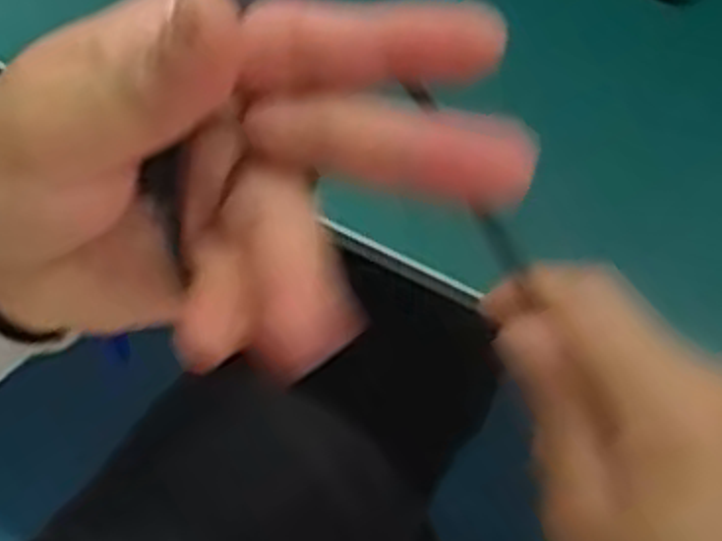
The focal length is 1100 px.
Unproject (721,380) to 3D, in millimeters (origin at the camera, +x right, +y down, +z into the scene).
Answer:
(94, 29, 293)

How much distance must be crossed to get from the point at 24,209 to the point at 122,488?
0.325 m

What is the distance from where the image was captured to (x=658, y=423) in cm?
27.7

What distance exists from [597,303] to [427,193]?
0.292 feet

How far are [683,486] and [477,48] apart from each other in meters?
0.121

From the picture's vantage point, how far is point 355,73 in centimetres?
23.4

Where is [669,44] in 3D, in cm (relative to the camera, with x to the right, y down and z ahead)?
(12.2, -9.0, 43.5)

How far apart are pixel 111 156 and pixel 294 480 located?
0.991 ft

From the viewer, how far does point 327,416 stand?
52.5 cm

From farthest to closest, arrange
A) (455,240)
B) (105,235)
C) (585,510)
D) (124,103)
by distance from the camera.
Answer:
(455,240), (585,510), (105,235), (124,103)

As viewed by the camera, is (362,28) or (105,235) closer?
(362,28)

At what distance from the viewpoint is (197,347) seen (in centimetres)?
21.6

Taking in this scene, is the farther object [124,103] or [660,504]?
[660,504]

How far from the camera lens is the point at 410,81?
0.234 meters

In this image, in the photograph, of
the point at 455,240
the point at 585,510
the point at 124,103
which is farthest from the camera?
the point at 455,240

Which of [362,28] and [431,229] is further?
[431,229]

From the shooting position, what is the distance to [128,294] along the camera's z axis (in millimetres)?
266

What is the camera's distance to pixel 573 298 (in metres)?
0.300

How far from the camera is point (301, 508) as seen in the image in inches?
20.08

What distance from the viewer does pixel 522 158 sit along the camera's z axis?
0.728 feet

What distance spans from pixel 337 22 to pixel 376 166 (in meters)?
0.031

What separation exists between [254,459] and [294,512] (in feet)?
0.097

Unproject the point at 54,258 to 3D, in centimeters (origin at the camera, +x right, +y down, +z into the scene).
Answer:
(-7.3, -0.3, 26.0)
